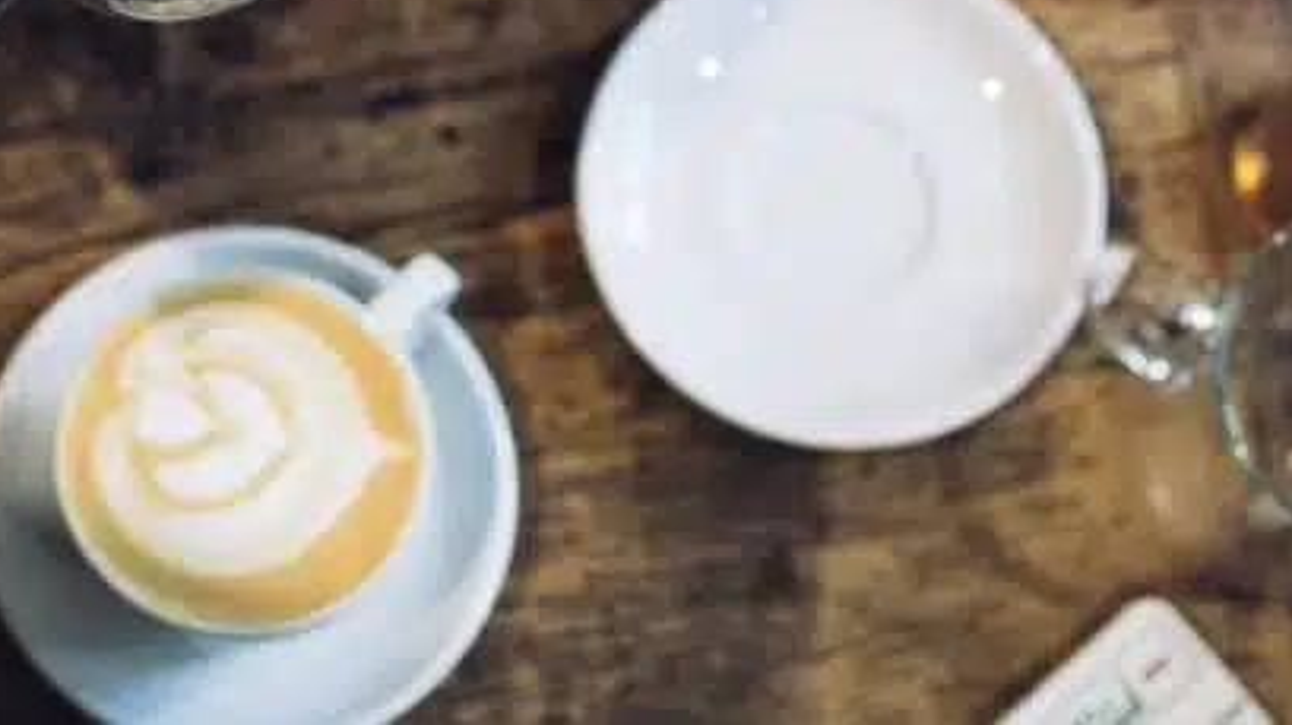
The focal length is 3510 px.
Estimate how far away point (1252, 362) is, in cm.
98.2
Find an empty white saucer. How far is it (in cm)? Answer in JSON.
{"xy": [843, 194], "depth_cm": 98.2}
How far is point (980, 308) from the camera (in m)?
0.972
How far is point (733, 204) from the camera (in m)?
0.979
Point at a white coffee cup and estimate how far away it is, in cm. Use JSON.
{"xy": [387, 334], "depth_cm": 90.2}
